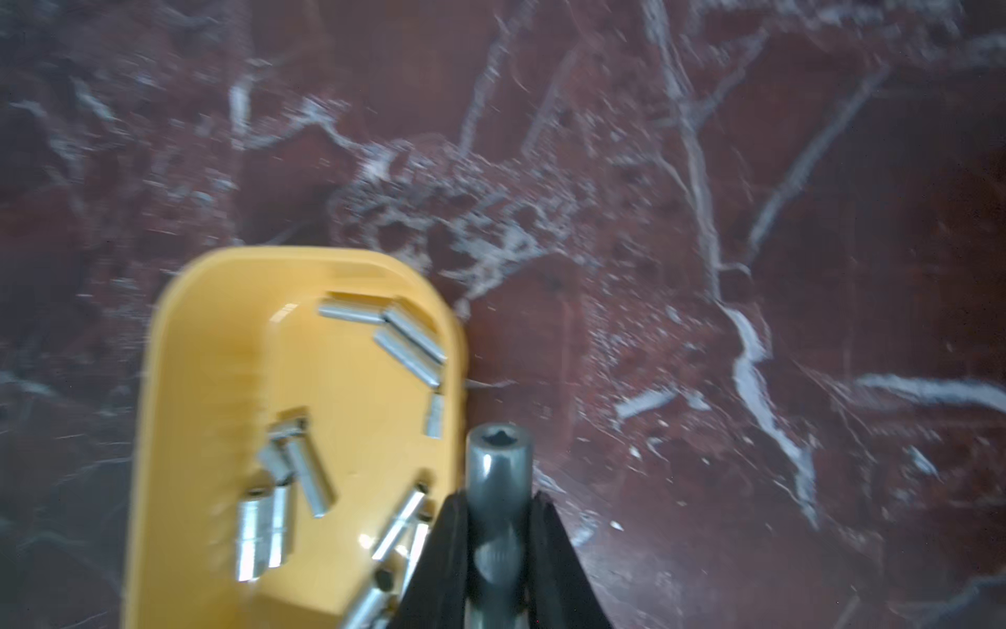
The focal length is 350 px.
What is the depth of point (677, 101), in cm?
20.9
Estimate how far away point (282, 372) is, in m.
0.24
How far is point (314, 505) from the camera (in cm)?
22.0
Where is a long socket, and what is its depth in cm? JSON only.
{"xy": [501, 448], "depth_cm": 8.3}
